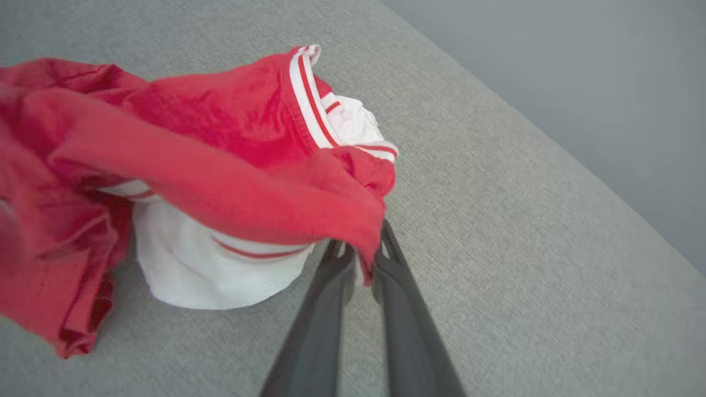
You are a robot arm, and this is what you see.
the point at (585,125) z distance from camera: 39.9 centimetres
measured depth of the point at (515,26): 38.4 centimetres
farthest of the point at (615,146) and the point at (449,118): the point at (615,146)
the point at (351,370) ↔ the point at (515,26) distance: 48.1 centimetres
farther target (the point at (170,379), the point at (503,59)): the point at (503,59)
camera range to the point at (351,370): 16.6 centimetres
